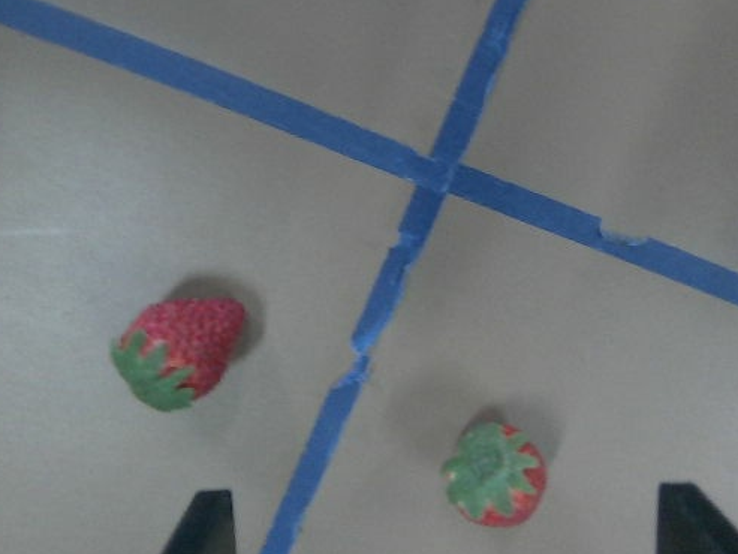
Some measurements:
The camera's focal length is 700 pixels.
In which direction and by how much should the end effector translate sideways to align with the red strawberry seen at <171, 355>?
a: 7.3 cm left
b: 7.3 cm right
a
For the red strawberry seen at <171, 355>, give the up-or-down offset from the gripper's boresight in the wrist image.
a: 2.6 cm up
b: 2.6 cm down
a
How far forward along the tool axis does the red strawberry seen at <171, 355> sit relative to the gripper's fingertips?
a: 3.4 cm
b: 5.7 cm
a
